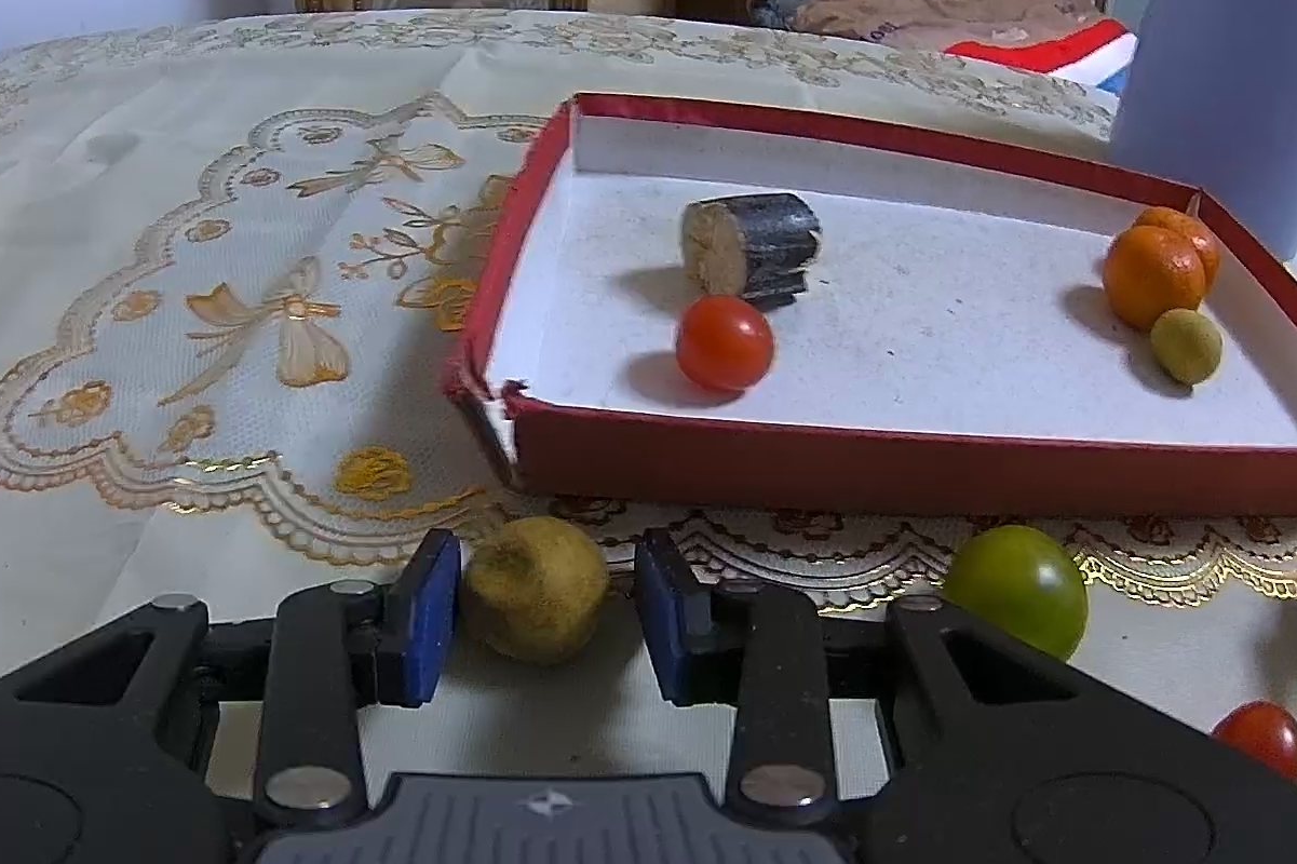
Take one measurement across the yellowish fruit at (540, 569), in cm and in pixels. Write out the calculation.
Real span ~ 2.8 cm
Endpoints: (518, 660), (553, 517)
Apparent span = sqrt((553 - 518)**2 + (660 - 517)**2) = 147 px
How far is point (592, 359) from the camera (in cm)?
23.5
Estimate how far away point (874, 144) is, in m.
0.319
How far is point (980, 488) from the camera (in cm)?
17.2
